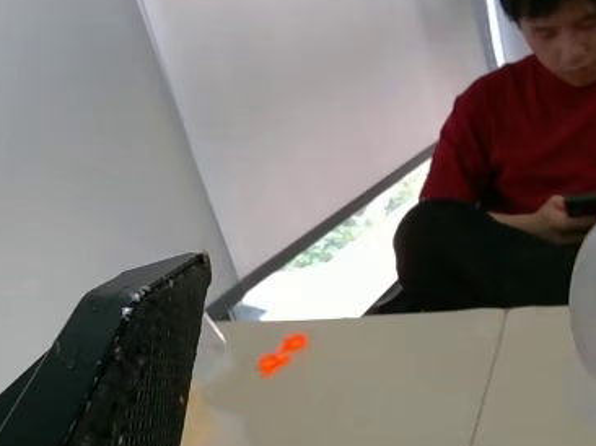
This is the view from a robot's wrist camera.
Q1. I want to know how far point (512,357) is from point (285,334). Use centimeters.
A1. 25.6 cm.

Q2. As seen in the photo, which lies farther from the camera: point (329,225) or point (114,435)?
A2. Point (329,225).

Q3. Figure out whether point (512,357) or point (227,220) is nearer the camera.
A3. Point (512,357).

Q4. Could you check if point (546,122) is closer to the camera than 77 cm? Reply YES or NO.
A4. NO.

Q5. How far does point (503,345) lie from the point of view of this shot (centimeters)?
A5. 56.5 cm.

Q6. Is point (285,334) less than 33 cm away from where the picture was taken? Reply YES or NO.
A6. NO.

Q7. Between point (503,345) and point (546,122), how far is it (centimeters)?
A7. 60.7 cm.

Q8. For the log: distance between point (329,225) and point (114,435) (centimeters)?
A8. 121.5 cm.

